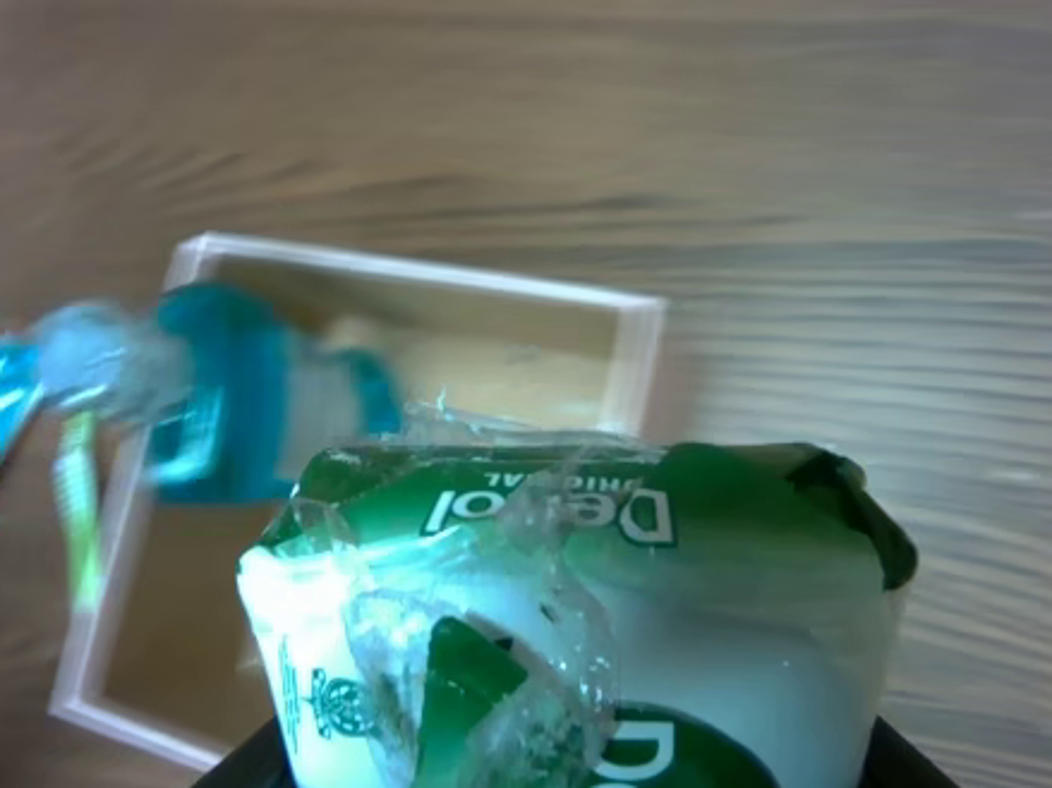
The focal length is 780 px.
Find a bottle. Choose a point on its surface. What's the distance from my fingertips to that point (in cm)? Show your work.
Where the fingertips would meet: pixel (571, 713), depth ≈ 9.5 cm
Bottle: pixel (240, 394), depth ≈ 26.1 cm
Ahead = object depth - fingertip depth = 26.1 - 9.5 = 16.6 cm
Right of the fingertips ≈ -11.2 cm
Down from the fingertips ≈ -4.6 cm
Total distance = sqrt(ahead^2 + right^2 + down^2) = sqrt(16.6^2 + (-11.2)^2 + (-4.6)^2) = 20.5 cm
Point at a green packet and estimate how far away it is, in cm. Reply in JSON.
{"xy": [727, 549], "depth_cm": 6.2}
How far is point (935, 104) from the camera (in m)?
0.340
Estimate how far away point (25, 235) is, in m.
0.465
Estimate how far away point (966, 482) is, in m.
0.314
